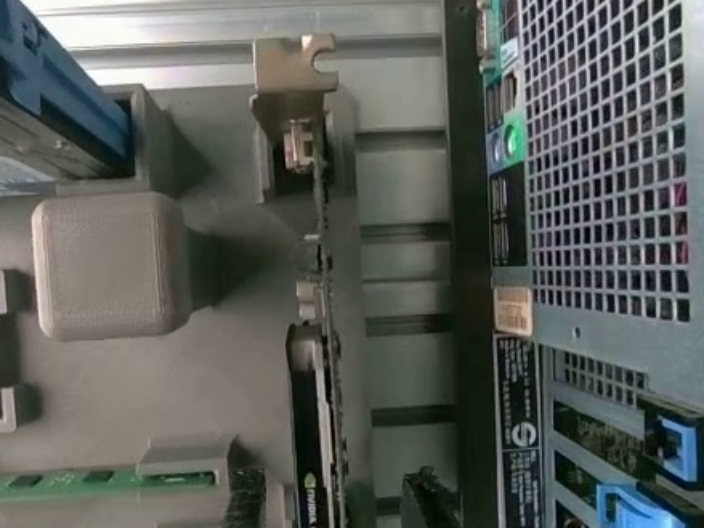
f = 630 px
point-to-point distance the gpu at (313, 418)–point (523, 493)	120 mm
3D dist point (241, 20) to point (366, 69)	57 mm
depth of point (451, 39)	262 mm
